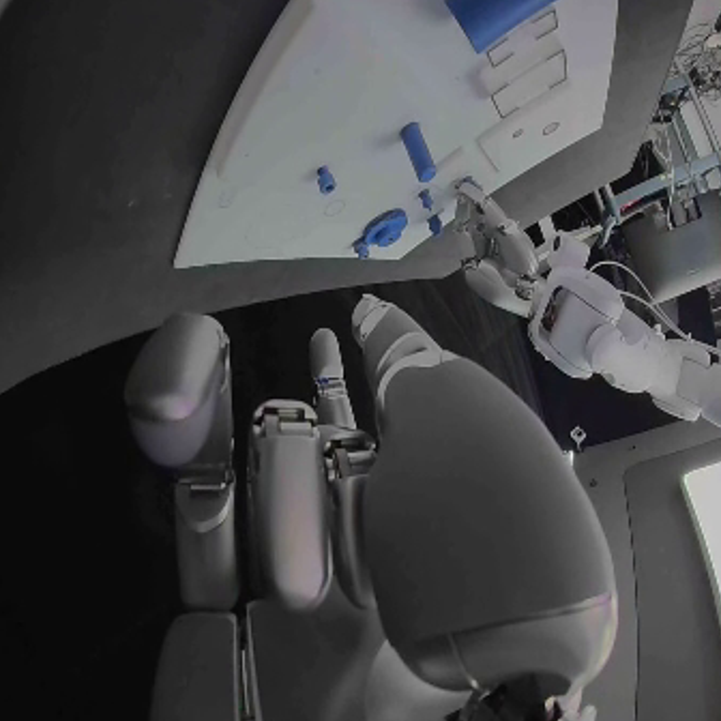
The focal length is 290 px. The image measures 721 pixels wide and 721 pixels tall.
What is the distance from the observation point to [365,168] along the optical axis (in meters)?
0.228

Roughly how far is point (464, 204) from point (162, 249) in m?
0.343

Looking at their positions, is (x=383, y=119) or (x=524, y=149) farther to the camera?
(x=524, y=149)

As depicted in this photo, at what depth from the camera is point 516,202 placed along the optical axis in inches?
19.16

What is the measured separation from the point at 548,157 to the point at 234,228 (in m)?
0.438

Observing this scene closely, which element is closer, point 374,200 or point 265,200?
point 265,200

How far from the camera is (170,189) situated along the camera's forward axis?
173 mm

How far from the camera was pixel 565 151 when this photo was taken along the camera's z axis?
1.095 feet

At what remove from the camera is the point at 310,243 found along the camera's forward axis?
335 mm

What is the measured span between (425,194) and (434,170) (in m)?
0.143

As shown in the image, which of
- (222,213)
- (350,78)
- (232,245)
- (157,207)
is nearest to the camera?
(350,78)

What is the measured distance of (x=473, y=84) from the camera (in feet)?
0.595

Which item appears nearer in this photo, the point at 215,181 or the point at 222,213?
the point at 215,181

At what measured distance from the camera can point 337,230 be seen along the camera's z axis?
33.9 cm

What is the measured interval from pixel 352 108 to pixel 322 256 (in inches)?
8.89

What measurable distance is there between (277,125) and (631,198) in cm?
154.7

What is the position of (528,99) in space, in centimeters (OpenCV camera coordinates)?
(14.1, -19.1, 19.0)

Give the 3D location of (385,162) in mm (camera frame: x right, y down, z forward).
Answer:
(19, -141, 233)

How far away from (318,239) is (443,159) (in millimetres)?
159

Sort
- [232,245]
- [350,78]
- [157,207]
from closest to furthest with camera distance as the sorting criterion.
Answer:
1. [350,78]
2. [157,207]
3. [232,245]

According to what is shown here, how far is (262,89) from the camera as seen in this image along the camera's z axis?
125 mm

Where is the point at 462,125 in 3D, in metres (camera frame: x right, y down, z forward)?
(0.089, -0.177, 0.226)

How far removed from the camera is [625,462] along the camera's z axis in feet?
6.532
